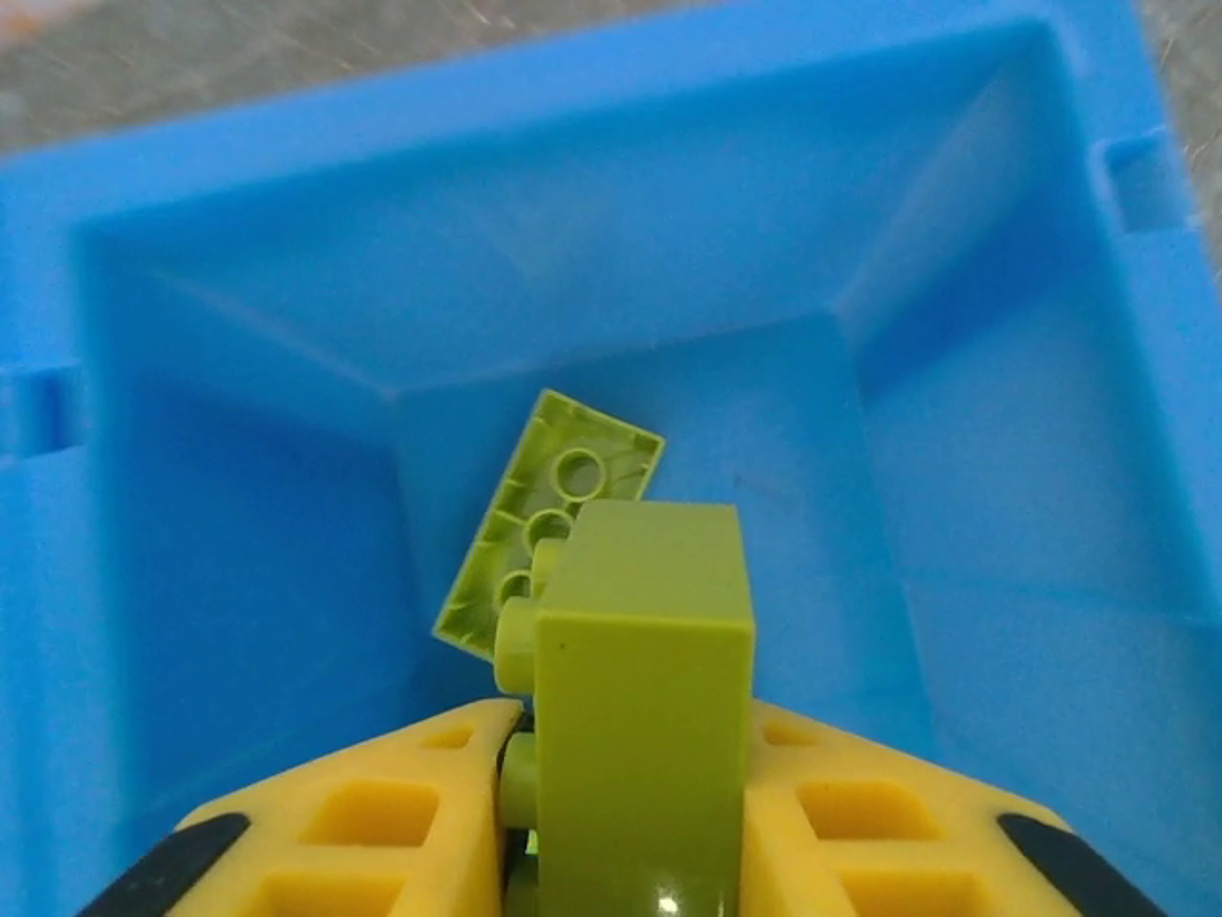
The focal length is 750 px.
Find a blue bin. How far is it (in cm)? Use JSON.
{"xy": [867, 249], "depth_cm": 15.5}
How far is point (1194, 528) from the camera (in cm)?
8.7
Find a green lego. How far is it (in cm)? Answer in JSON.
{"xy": [634, 648], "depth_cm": 6.5}
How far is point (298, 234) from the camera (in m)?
0.112
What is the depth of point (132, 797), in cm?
9.2
